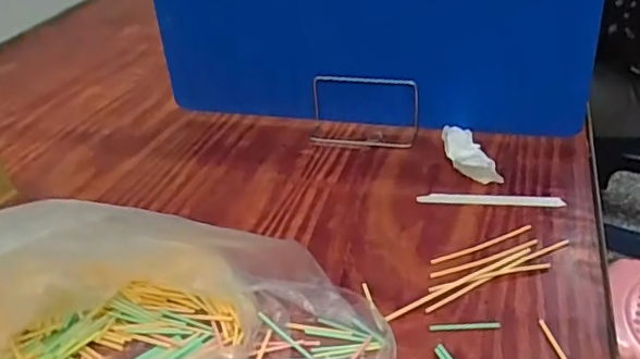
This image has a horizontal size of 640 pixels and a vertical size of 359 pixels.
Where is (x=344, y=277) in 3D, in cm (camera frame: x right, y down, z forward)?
(2.5, 10.0, 61.7)

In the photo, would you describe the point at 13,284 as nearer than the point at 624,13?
Yes

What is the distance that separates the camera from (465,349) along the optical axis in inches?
20.94

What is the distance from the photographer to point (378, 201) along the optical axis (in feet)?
2.397

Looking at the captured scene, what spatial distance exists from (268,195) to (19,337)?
0.315 metres

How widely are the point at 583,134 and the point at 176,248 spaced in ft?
1.767

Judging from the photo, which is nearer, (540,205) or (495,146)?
(540,205)

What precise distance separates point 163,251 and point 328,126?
416 mm

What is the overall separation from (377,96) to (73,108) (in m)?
0.513

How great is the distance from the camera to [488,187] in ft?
2.416

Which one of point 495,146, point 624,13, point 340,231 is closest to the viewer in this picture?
point 340,231

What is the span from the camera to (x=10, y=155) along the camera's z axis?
91.5 cm

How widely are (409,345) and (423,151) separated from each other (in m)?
0.346

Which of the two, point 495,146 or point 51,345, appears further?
point 495,146

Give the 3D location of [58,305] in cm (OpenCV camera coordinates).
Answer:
(-24.0, 11.5, 55.9)

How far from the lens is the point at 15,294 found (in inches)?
21.27

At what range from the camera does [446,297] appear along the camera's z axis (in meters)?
0.586

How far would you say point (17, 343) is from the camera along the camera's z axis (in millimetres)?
546

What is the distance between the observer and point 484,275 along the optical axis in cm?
60.4

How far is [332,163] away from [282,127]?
112mm

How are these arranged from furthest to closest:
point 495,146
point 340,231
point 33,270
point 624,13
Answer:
point 624,13 > point 495,146 > point 340,231 > point 33,270

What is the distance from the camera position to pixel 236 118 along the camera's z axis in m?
0.888

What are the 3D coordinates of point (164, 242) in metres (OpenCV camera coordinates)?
(-0.130, 0.052, 0.512)
